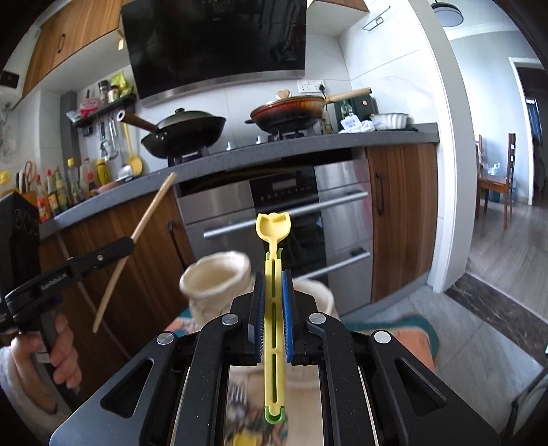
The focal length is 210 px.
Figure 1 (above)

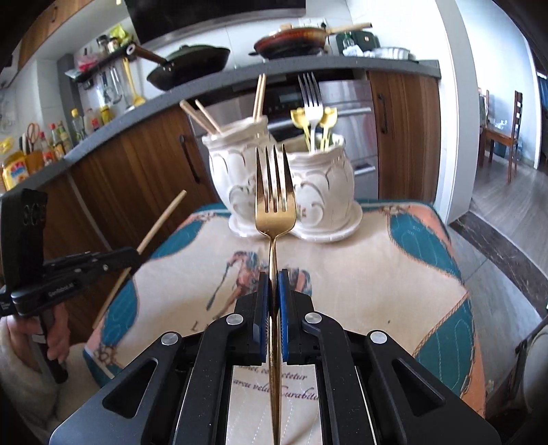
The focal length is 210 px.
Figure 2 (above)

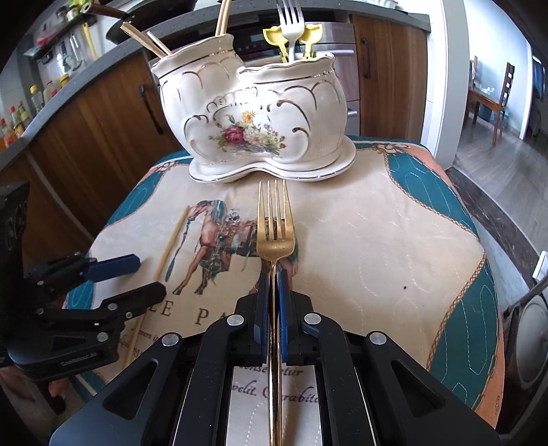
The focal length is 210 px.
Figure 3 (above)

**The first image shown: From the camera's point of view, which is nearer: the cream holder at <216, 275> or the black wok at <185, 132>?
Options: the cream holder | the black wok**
the cream holder

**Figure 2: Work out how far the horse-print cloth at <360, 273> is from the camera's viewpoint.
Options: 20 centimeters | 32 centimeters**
20 centimeters

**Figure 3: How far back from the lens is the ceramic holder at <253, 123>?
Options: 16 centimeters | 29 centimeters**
16 centimeters

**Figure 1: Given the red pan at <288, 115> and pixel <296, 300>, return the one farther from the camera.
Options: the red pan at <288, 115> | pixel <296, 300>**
the red pan at <288, 115>

